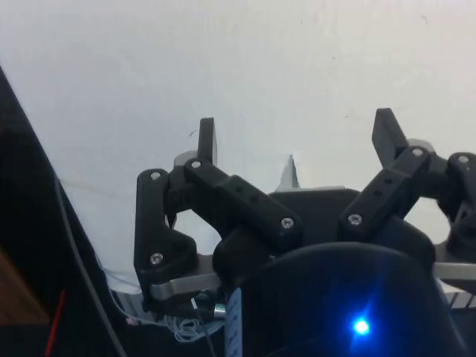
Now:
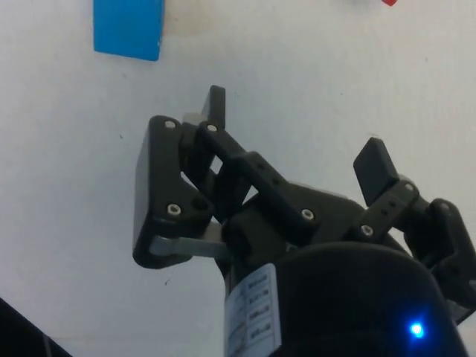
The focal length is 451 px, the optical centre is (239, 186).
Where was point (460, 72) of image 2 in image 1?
out of view
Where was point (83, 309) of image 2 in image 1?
[103, 146]
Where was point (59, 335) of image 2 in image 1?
[67, 171]
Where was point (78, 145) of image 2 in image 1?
out of view
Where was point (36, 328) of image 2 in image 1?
[47, 158]
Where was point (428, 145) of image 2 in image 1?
[462, 41]
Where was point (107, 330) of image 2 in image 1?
[116, 176]
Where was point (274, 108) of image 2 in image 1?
out of view
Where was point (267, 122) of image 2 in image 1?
out of view
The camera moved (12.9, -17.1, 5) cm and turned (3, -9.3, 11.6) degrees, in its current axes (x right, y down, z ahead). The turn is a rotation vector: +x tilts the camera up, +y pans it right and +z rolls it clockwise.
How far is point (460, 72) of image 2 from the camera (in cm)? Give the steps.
In image 1: out of view, so can't triangulate
Depth ≈ 42.7 cm
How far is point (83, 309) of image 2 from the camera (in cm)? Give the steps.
In image 1: (103, 146)
Lens distortion: small
With the camera's turn undone = (103, 146) rotated by (-3, 9.3, -11.6) degrees = (177, 190)
Parallax in y = 190 − 309 = -119 px
Pixels from centre = 190 − 186 = 4 px
Depth = (focal length × move down − pixels from centre × move ahead) ÷ parallax = (451 × (-17.1) − 4 × 5) ÷ (-119) = (-7712.1 − 20) ÷ (-119) = -7732.1 ÷ (-119) = 65.0 cm
